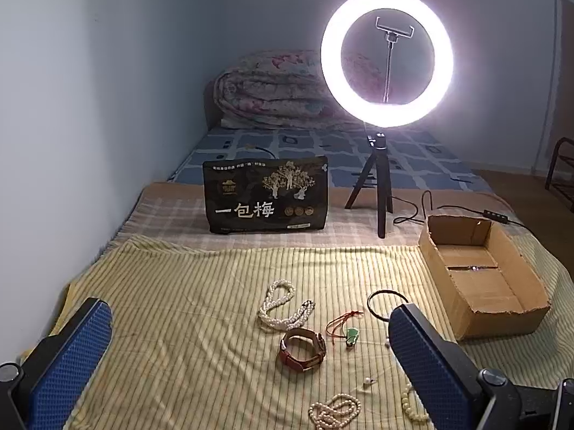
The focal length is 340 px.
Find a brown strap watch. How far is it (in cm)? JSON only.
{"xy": [301, 366], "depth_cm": 36.9}
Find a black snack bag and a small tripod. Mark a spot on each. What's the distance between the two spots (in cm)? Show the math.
Black snack bag: pixel (247, 195), depth ≈ 63.6 cm
Small tripod: pixel (376, 160), depth ≈ 62.6 cm
Gap across the image ≈ 26.7 cm
Depth gap = 63.6 - 62.6 = 1.0 cm
Distance = sqrt(gap across the image^2 + depth gap^2) = sqrt(26.7^2 + 1.0^2) = 26.7 cm
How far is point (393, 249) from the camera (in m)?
0.582
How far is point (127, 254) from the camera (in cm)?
58.5
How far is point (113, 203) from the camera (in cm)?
66.4
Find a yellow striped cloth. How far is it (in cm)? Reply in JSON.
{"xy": [190, 422], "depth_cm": 31.7}
